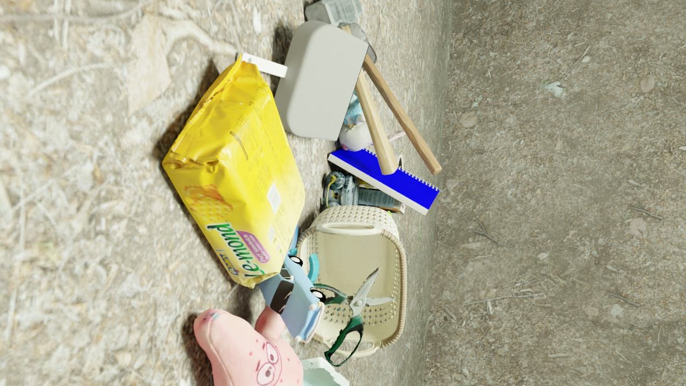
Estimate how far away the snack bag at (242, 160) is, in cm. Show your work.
Opposite edges: (200, 99), (286, 254)
True size ≈ 20.6 cm
Size in pixels = √((286 - 200)² + (254 - 99)²) = 177 px
Focal length ≈ 490 px
Depth = focal length × true size / size in pixels = 490 × 20.6 / 177 = 57.0 cm
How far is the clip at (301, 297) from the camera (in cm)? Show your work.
Opposite edges: (300, 265), (297, 340)
True size ≈ 10.8 cm
Size in pixels = √((300 - 297)² + (340 - 265)²) = 75 px
Depth = focal length × true size / size in pixels = 490 × 10.8 / 75 = 70.6 cm
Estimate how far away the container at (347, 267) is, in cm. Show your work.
Opposite edges: (354, 206), (354, 357)
True size ≈ 25.9 cm
Size in pixels = 357 - 206 = 151 px
Depth = focal length × true size / size in pixels = 490 × 25.9 / 151 = 84.0 cm
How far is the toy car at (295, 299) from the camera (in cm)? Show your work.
Opposite edges: (262, 281), (310, 340)
True size ≈ 9.6 cm
Size in pixels = √((310 - 262)² + (340 - 281)²) = 76 px
Depth = focal length × true size / size in pixels = 490 × 9.6 / 76 = 61.9 cm
